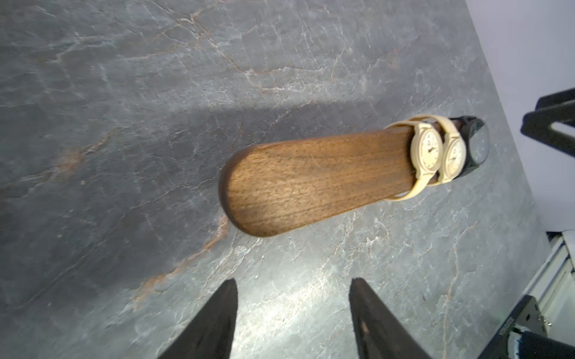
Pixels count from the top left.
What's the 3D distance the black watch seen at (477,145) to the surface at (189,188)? ~25.8 cm.
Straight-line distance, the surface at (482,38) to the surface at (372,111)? ~41.4 cm.
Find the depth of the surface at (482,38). ~44.4 cm.
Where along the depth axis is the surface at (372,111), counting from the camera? ~26.9 cm.
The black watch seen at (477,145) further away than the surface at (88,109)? Yes.
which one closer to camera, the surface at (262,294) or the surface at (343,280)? The surface at (262,294).
